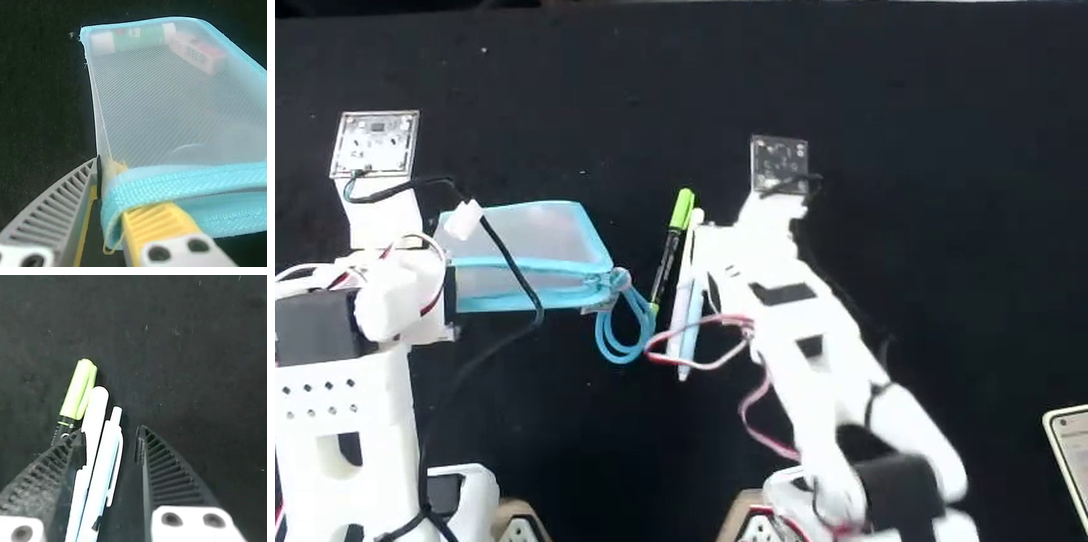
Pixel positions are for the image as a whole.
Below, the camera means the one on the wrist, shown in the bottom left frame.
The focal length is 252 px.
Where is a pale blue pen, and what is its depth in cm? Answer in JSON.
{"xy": [105, 475], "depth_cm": 15.5}
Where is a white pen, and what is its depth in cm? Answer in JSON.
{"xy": [93, 414], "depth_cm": 16.3}
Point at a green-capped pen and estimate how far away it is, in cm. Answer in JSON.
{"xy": [78, 389], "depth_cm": 16.7}
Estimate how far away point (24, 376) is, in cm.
19.5
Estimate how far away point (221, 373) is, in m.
0.158
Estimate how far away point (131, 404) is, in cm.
16.8
